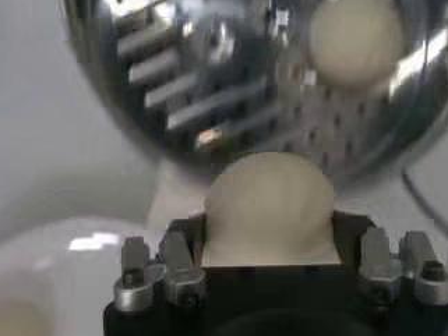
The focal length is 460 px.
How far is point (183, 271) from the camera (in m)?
0.155
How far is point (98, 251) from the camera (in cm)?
46.0
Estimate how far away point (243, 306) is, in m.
0.146
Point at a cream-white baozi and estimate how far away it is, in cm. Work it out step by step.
Pixel: (270, 211)
Endpoints: (205, 209), (332, 209)
Size in pixels = 332 − 205 = 127 px
Physical size ≈ 6.2 cm
Depth = focal length × physical size / size in pixels = 460 × 6.2 / 127 = 22.5 cm
